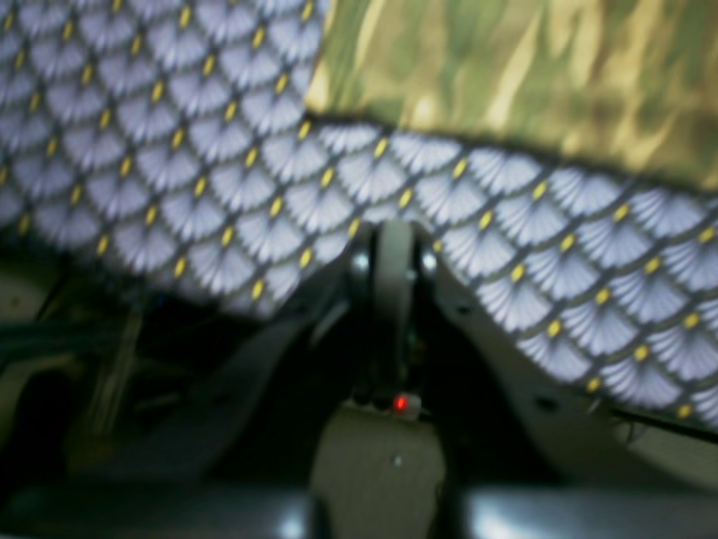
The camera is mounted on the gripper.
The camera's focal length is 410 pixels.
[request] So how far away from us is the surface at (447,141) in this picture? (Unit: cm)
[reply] 19.5 centimetres
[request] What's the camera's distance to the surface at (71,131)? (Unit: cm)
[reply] 21.4 centimetres
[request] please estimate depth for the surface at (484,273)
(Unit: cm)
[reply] 18.5 centimetres
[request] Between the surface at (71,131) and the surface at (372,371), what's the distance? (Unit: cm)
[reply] 20.6 centimetres
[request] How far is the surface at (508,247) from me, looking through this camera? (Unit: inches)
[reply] 7.3 inches
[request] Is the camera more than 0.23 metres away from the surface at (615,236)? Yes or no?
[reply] no
